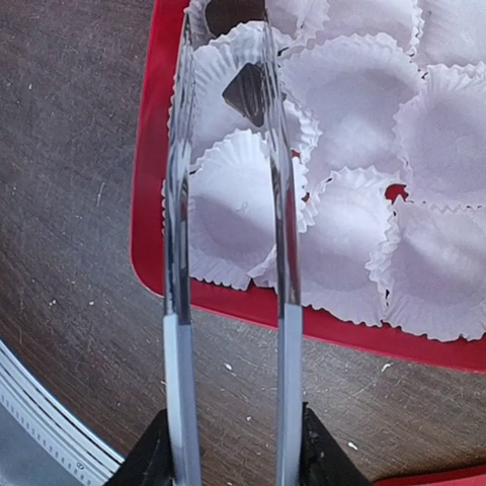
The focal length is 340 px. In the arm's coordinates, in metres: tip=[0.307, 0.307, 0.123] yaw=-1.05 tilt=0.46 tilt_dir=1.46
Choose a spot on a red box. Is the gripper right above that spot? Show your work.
Red box: at (253, 306)
Going straight down, the gripper lands at: (236, 424)
Offset right in the image ≈ -0.018 m, ignoring height (the point only appears right of the landing spot because of the viewpoint)
Offset up in the image ≈ 0.014 m
Image right, in the arm's axes = (cos(yaw), sin(yaw)) = (cos(-1.05), sin(-1.05)) = (0.498, -0.867)
Image up, in the arm's axes = (-sin(yaw), cos(yaw)) = (0.867, 0.498)
Move = offset right × image right + offset up × image up = -0.018 × (0.498, -0.867) + 0.014 × (0.867, 0.498) = (0.003, 0.023) m
New position = tip + move = (0.307, 0.307) + (0.003, 0.023) = (0.310, 0.330) m
Length of the move = √(0.003² + 0.023²) = 0.023 m
Lined up (within 0.02 m)? 0.023 ≥ 0.02, so no
